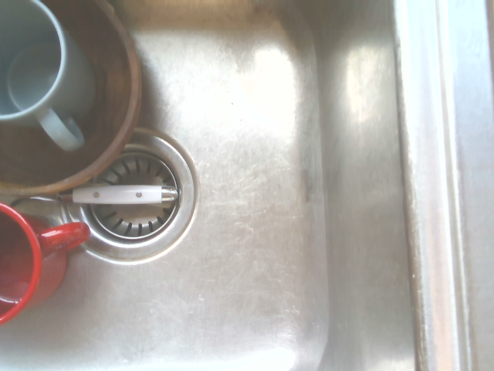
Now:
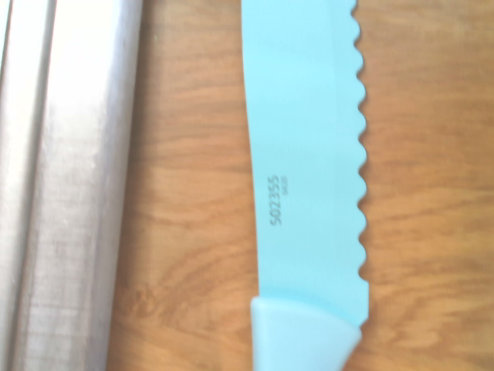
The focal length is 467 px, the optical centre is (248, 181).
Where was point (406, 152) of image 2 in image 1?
out of view
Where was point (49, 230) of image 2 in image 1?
out of view
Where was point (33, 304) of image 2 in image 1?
out of view
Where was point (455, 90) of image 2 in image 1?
out of view
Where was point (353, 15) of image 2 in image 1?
out of view
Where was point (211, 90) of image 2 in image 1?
out of view
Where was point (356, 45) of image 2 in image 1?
out of view
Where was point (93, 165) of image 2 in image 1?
out of view
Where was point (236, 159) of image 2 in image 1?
out of view
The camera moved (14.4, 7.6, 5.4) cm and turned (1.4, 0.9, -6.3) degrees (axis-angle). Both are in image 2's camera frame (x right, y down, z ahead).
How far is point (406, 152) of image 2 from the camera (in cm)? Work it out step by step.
Match in image 1: out of view, so can't triangulate
Depth ≈ 14.8 cm
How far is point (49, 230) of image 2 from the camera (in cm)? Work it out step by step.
Match in image 1: out of view, so can't triangulate
Depth ≈ 13.3 cm
